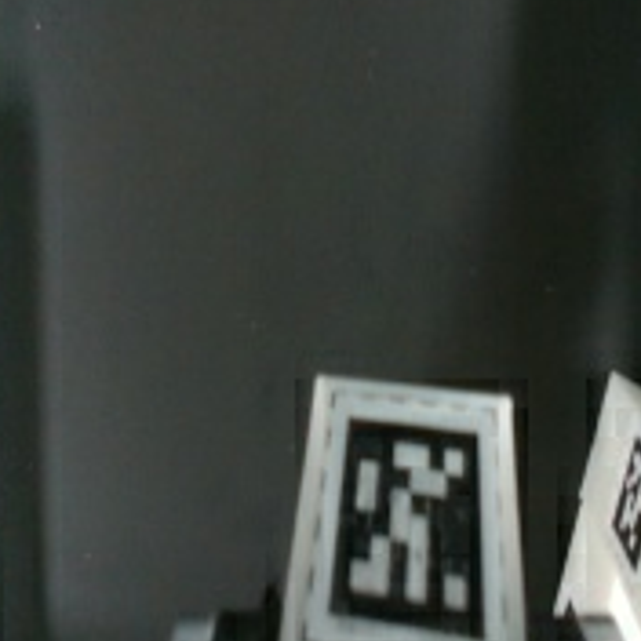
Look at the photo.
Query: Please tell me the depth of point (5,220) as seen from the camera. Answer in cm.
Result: about 23.2 cm
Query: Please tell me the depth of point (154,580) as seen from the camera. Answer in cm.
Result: about 24.5 cm
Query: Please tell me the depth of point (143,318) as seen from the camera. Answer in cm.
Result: about 23.0 cm
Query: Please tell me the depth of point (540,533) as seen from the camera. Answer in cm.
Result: about 22.1 cm
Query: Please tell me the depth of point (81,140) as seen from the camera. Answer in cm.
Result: about 22.4 cm
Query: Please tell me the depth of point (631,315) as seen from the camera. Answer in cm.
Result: about 20.7 cm
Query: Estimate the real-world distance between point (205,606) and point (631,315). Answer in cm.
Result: about 18.0 cm
